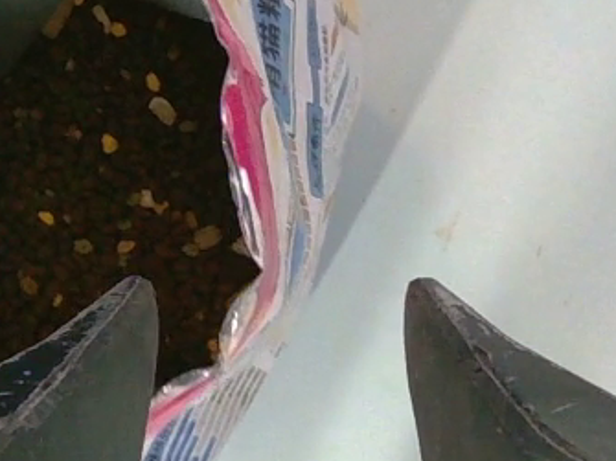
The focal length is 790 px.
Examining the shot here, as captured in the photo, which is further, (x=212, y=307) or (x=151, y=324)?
(x=212, y=307)

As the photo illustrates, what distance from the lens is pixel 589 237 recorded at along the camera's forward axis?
52.3cm

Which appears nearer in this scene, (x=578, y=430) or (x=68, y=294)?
(x=578, y=430)

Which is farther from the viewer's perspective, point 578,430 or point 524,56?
point 524,56

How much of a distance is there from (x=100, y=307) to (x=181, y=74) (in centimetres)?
26.9

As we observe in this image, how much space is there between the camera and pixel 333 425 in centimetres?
49.6

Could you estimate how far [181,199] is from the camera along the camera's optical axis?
382 mm

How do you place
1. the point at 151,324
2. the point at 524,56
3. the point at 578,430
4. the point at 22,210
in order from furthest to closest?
the point at 524,56, the point at 22,210, the point at 151,324, the point at 578,430

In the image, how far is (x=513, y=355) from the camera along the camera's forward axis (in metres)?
0.10

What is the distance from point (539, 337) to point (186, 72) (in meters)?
0.29

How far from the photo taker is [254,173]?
6.62 inches

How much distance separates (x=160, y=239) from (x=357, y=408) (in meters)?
0.19

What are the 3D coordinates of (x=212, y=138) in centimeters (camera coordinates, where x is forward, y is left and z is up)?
(38.4, 4.7, 4.5)

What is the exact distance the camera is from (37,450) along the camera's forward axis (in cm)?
8.0

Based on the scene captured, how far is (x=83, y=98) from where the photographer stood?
366 mm

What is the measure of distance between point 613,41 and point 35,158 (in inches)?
15.05

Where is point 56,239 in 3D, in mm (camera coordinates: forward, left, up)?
(363, 117, -4)

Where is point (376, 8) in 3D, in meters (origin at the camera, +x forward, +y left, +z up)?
(0.509, -0.044, 0.144)

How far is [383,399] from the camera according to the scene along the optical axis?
0.50m

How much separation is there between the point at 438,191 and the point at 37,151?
256mm

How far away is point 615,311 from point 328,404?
197mm

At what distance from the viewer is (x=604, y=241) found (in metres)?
0.52

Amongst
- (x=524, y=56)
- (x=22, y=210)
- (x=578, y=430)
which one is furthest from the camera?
(x=524, y=56)
